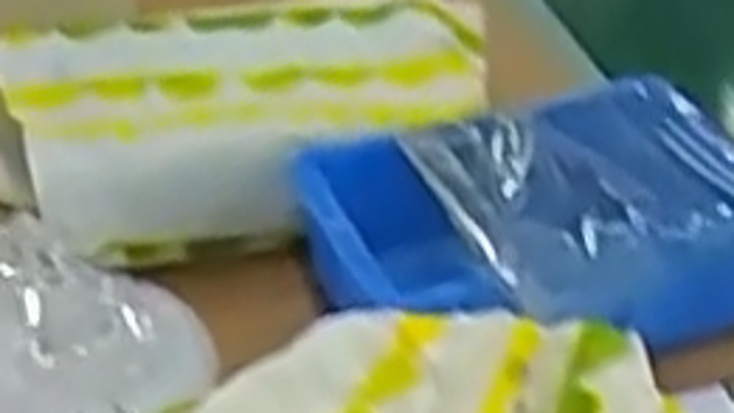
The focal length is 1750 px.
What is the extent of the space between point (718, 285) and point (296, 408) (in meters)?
0.15

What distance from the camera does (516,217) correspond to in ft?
1.97

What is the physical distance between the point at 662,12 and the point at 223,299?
3.793 ft

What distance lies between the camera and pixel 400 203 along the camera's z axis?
0.62 m

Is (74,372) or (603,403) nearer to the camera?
(603,403)

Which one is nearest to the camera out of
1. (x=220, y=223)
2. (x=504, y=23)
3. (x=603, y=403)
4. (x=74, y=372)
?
(x=603, y=403)

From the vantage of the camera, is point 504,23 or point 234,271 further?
point 504,23

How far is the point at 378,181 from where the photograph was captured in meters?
0.61

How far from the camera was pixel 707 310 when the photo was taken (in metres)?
0.58

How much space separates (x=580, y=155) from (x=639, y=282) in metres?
0.07

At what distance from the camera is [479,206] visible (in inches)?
23.50

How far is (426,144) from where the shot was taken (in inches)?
24.27

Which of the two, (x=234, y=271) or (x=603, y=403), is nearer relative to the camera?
(x=603, y=403)

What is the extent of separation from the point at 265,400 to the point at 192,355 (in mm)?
77

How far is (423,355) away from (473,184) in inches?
3.67

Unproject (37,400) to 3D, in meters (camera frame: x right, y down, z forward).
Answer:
(-0.103, 0.061, 0.553)

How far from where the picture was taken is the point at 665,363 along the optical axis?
1.964ft

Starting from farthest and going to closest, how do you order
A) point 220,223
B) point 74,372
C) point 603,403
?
point 220,223
point 74,372
point 603,403

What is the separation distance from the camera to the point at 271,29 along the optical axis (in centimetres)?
68.8

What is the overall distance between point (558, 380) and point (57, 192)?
0.693 ft

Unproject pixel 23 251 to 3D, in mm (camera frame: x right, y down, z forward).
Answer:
(-99, 13, 507)

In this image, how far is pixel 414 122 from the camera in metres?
0.63

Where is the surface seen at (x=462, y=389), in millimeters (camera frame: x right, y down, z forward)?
(27, 52, 498)
